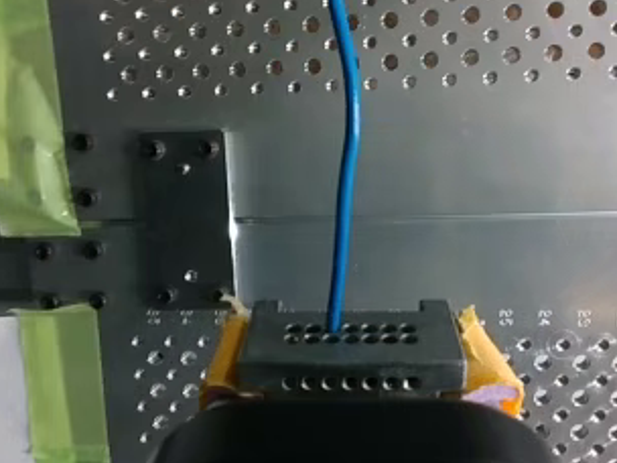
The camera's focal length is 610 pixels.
How far is the point at [544, 165] from the point at [557, 342], in cm? A rough figure will do. Write numbers in words. Answer: ten centimetres
Now find how far the point at [536, 37] is from the point at [400, 86]. (Unit: cm) A rough figure will do. Write numbers in words. Answer: seven centimetres
Please report the distance between the lens and the point at [400, 86]. (Unit: cm) A rough figure will do. Write numbers in words. Answer: thirty-one centimetres
The point at [451, 141] — depth, in cm? A rough figure will do. Write numbers in words. Answer: thirty-one centimetres
Kindly provide the distance between the point at [134, 139] and the point at [451, 141]. (Unit: cm) A rough figure will do. Write numbers in words. Answer: seventeen centimetres
The point at [536, 37] — depth, in cm? A rough figure will do. Write numbers in words. Answer: thirty centimetres
Report the depth value at the point at [544, 165]. (Unit: cm) A rough figure will do. Write numbers in words. Answer: thirty-one centimetres
